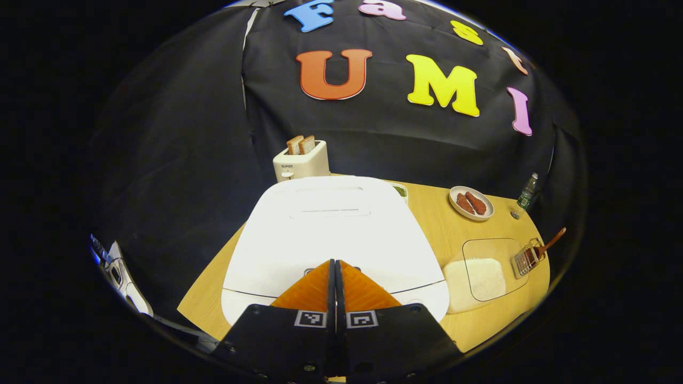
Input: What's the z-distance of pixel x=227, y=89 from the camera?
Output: Around 46.3 cm.
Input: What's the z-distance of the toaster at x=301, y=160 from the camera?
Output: Around 43.3 cm.
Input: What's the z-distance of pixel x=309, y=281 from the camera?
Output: Around 11.1 cm.
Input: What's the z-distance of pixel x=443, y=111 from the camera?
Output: Around 53.8 cm.
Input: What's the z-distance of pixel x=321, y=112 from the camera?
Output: Around 63.7 cm.
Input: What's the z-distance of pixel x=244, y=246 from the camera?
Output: Around 17.8 cm.
